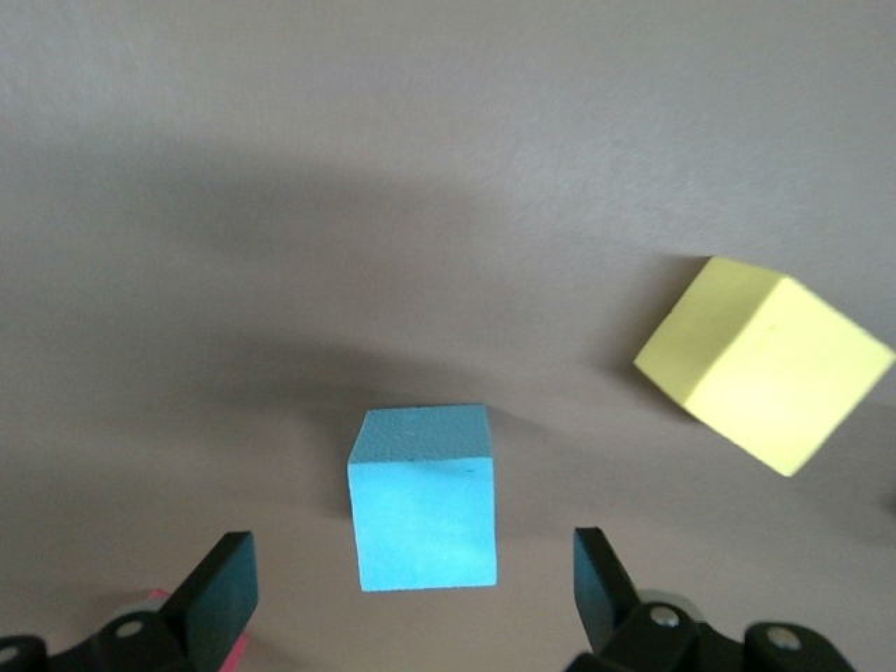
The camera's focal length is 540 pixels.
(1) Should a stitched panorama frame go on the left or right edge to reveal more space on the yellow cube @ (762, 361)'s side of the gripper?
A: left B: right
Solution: B
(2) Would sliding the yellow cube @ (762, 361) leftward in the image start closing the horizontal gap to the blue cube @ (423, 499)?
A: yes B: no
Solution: A
